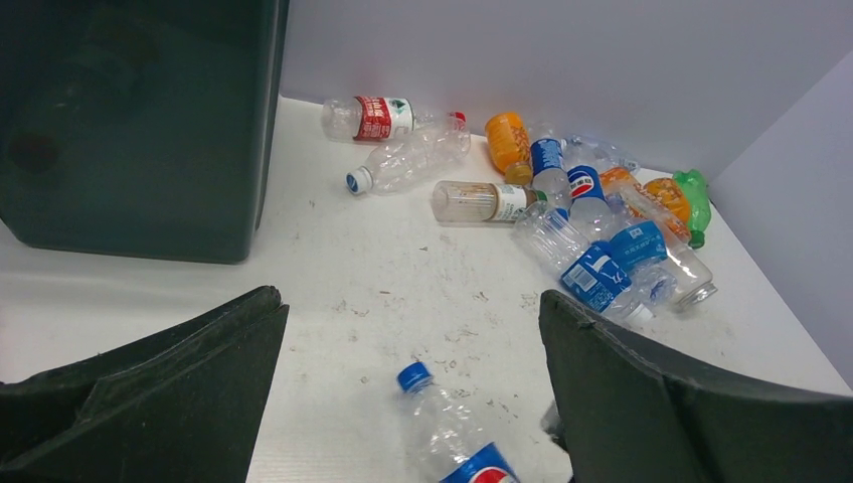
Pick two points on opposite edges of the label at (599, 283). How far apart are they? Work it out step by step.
Physical span ≈ 6.7 cm
Opposite edges: (576, 261), (614, 298)
Span in pixels = √((614 − 576)² + (298 − 261)²) = 53 px
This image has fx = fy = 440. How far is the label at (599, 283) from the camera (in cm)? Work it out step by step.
Depth = focal length × physical span / span in pixels = 440 × 6.7 / 53 = 55.6 cm
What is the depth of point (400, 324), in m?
0.485
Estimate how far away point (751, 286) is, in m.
0.740
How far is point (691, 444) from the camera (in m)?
0.063
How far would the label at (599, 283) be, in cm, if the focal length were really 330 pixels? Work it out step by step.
Depth = focal length × physical span / span in pixels = 330 × 6.7 / 53 = 41.7 cm
